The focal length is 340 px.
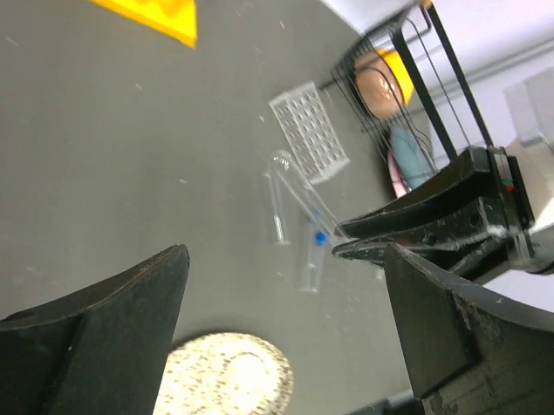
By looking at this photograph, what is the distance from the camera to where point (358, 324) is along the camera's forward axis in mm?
530

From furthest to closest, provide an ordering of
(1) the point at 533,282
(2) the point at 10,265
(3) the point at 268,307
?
1. (1) the point at 533,282
2. (3) the point at 268,307
3. (2) the point at 10,265

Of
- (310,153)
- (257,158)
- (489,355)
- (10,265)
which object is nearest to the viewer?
(489,355)

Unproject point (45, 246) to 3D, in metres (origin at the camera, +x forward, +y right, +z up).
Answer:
(0.271, -0.184, -0.031)

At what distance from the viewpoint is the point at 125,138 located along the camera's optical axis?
1.088ft

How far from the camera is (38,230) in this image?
0.886ft

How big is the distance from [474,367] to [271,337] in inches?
14.13

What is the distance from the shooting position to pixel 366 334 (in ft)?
1.779

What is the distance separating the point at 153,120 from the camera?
355mm

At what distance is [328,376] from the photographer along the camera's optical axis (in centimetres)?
46.4

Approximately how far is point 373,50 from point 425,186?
49.1cm

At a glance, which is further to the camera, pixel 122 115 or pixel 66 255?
pixel 122 115

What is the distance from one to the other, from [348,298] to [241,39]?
1.344 ft

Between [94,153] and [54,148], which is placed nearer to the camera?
[54,148]

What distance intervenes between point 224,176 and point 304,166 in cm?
14.2

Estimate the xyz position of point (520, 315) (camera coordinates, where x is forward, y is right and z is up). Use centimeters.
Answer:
(7.1, 5.2, -2.3)

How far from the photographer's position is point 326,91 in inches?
23.15

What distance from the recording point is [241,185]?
16.58 inches

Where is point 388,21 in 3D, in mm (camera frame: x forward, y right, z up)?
(690, 229, 382)

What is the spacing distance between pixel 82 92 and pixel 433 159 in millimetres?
818

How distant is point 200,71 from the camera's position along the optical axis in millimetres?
409

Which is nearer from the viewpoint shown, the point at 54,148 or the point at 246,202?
the point at 54,148

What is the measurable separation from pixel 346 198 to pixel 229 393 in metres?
0.347
